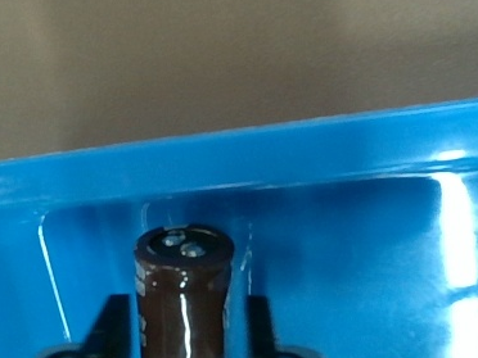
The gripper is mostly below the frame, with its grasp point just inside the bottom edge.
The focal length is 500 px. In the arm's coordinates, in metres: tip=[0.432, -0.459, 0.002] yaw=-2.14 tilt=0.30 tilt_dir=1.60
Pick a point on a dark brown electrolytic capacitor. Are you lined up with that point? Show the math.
Dark brown electrolytic capacitor: at (181, 340)
Where the gripper would land: (186, 341)
Error right in the picture ≈ 0.006 m
Error up in the picture ≈ 0.016 m
Picture right, in the arm's axes = (cos(yaw), sin(yaw)) = (cos(-2.14), sin(-2.14)) = (-0.539, -0.842)
Picture up, in the arm's axes = (-sin(yaw), cos(yaw)) = (0.842, -0.539)
Move = error right * picture right + error up * picture up = 0.006 * (-0.539, -0.842) + 0.016 * (0.842, -0.539) = (0.010, -0.014) m
Goal = tip + move = (0.432, -0.459) + (0.010, -0.014) = (0.442, -0.473) m
Distance to move = sqrt(0.010^2 + (-0.014)^2) = 0.017 m
Lined up (within 0.02 m)? 0.017 < 0.02, so yes
